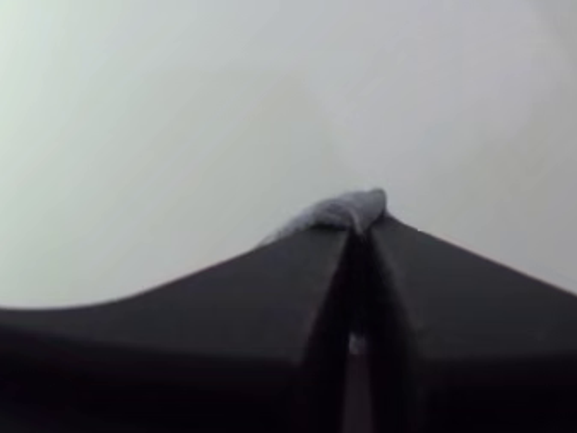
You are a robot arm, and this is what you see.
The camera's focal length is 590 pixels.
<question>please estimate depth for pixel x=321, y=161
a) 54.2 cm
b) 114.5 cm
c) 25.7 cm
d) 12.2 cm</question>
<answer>a</answer>
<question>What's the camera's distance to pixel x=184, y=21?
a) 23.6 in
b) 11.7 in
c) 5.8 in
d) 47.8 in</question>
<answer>a</answer>
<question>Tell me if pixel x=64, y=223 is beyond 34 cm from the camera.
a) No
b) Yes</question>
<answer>b</answer>
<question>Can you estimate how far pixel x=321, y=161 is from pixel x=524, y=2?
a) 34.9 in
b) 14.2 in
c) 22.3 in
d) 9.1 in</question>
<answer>d</answer>
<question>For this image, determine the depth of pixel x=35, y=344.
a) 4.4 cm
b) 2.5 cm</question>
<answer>a</answer>
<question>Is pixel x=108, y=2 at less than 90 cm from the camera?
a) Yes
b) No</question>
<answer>a</answer>
